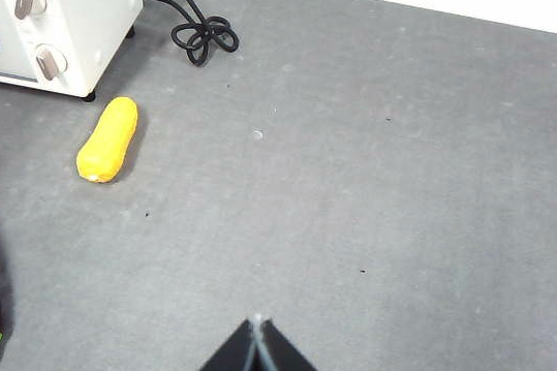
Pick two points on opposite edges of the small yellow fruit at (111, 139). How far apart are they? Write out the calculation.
Real size ≈ 4.1 cm
Edges: (93, 131), (126, 147)
Apparent size = sqrt((126 - 93)^2 + (147 - 131)^2) = 37 px
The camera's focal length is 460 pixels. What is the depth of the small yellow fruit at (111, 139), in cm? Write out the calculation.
Distance from the camera = focal length * real size / apparent size = 460 * 4.1 / 37 = 51.0 cm
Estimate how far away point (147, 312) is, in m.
0.462
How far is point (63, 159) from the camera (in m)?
0.556
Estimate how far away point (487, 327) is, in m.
0.476
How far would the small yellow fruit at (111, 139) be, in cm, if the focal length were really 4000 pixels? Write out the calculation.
Distance from the camera = focal length * real size / apparent size = 4000 * 4.1 / 37 = 443.2 cm
